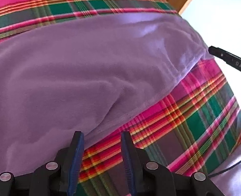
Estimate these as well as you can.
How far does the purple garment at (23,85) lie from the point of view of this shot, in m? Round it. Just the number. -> 0.14
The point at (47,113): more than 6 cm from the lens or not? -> Yes
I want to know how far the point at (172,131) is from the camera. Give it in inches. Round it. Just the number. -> 8
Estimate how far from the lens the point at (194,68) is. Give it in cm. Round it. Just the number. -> 28
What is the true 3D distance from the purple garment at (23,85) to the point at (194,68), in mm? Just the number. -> 290
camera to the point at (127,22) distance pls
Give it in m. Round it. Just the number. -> 0.26
